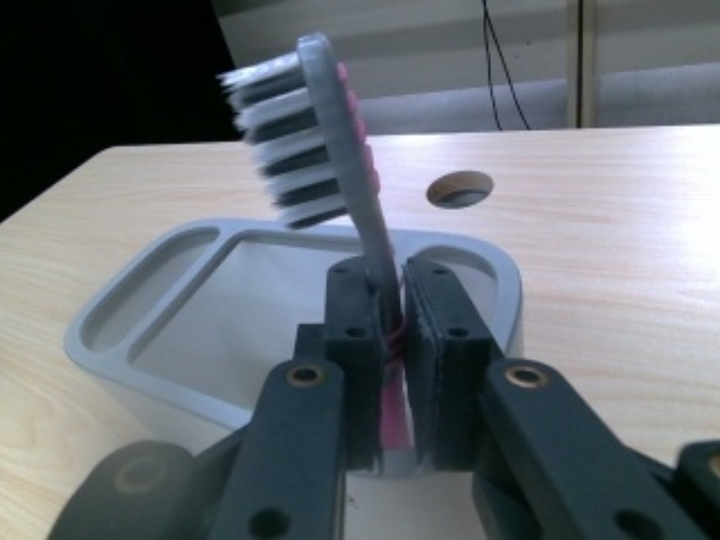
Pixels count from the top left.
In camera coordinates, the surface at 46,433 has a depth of 296 millimetres.
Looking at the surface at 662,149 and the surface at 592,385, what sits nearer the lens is the surface at 592,385.
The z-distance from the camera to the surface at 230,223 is 193 millimetres.
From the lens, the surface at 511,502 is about 69 millimetres away.
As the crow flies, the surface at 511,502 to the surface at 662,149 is 344 millimetres.
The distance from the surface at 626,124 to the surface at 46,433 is 1519 millimetres.
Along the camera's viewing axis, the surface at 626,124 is 1379 millimetres out.
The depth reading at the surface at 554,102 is 1367 millimetres.
